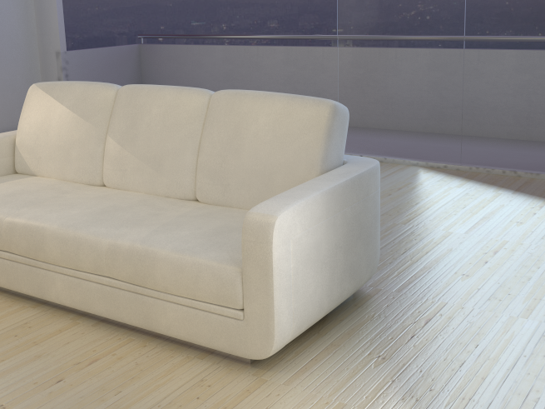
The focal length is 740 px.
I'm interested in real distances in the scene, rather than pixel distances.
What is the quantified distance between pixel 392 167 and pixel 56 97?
103 inches

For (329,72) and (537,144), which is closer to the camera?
(537,144)

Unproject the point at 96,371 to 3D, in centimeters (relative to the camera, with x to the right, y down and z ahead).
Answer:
(-61, 58, 261)

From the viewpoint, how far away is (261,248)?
2.43 m

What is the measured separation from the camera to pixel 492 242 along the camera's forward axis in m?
3.77

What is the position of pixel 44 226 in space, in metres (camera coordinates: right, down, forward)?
(-0.93, 0.09, 3.03)

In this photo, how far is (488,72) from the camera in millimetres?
5028

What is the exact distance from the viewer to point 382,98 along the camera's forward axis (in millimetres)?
5511

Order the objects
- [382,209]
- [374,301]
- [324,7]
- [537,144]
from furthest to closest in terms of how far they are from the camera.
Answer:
[324,7] → [537,144] → [382,209] → [374,301]

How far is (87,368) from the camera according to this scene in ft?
8.61

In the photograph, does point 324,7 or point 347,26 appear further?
point 324,7

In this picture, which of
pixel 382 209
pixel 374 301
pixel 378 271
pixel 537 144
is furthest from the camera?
pixel 537 144

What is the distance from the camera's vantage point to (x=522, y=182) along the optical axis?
194 inches

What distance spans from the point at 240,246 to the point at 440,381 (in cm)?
82

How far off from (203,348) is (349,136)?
3306 millimetres

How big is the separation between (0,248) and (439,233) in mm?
2190

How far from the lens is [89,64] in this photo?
758 centimetres

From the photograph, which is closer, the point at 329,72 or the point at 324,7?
the point at 329,72

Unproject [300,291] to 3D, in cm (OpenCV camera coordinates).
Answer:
(10, 30, 259)

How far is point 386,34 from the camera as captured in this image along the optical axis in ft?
17.6

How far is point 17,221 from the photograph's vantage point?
3129 millimetres

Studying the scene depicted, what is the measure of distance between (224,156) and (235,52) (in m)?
4.52

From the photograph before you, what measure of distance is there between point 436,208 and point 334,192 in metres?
1.83
